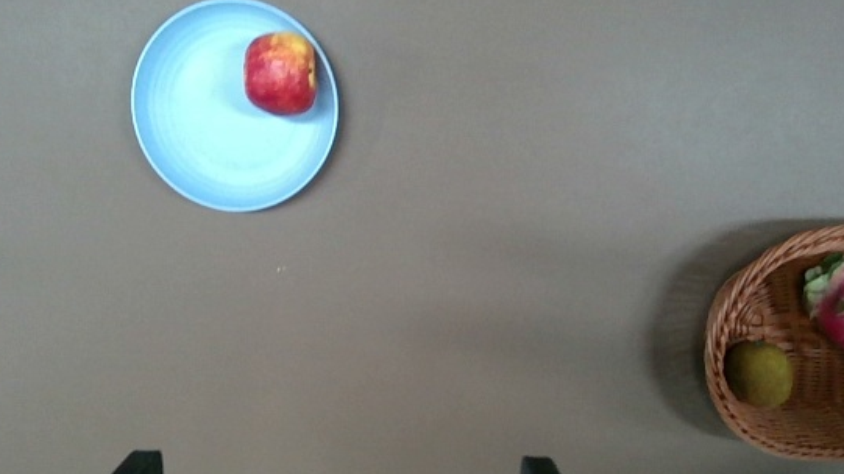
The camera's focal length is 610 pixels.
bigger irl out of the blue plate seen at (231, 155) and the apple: the blue plate
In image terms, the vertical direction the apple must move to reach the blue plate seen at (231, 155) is down.
